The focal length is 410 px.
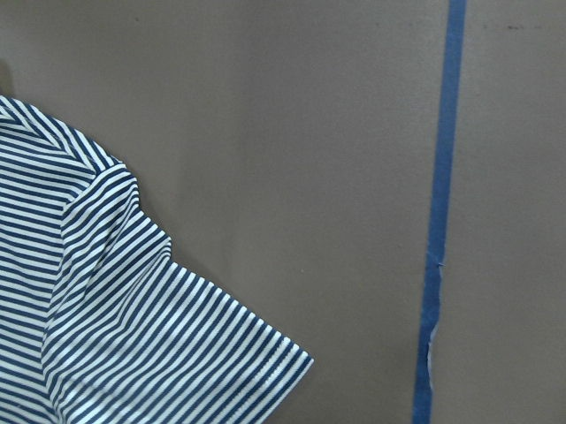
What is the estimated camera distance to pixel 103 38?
29.3cm

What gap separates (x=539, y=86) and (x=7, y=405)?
1.241 ft

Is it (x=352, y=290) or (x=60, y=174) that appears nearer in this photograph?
(x=352, y=290)

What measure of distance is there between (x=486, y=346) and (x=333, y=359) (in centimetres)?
8.5

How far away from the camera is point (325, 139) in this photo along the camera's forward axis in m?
0.257

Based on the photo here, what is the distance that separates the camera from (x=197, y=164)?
269mm

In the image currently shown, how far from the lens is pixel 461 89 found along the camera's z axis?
248 mm

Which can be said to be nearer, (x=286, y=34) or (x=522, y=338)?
(x=522, y=338)

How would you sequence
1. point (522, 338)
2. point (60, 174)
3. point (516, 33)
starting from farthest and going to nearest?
point (60, 174) → point (516, 33) → point (522, 338)

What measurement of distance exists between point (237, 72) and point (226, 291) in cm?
14.4

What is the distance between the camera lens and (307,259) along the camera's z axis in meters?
0.249

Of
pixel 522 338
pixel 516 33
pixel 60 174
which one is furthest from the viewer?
pixel 60 174

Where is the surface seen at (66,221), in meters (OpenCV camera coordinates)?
(-0.142, 0.007, 0.266)

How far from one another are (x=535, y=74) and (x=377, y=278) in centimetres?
15.4

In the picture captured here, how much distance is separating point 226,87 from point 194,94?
0.91 inches

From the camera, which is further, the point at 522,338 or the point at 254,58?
the point at 254,58

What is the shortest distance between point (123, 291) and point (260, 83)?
0.531ft

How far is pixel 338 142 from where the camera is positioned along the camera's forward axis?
25.6 centimetres

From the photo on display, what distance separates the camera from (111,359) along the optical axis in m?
0.258

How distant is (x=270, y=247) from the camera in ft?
0.832

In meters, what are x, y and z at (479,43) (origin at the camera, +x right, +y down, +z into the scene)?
(0.120, -0.102, 0.250)

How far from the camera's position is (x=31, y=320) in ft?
0.871

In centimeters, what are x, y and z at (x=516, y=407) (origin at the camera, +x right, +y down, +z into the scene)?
(12.6, 10.7, 22.0)
